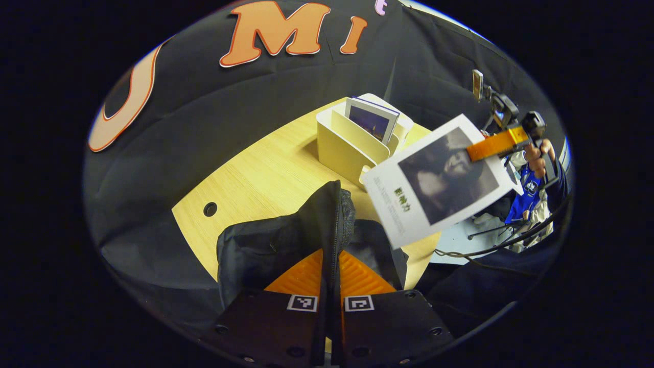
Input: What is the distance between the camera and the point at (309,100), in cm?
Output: about 68.2 cm
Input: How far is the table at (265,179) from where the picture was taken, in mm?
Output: about 537 mm
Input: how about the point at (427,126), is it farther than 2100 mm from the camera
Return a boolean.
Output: false
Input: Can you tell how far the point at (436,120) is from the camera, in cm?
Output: about 104.3 cm
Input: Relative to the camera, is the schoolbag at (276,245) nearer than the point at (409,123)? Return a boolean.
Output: true
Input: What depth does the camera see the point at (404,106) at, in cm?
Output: about 111.4 cm
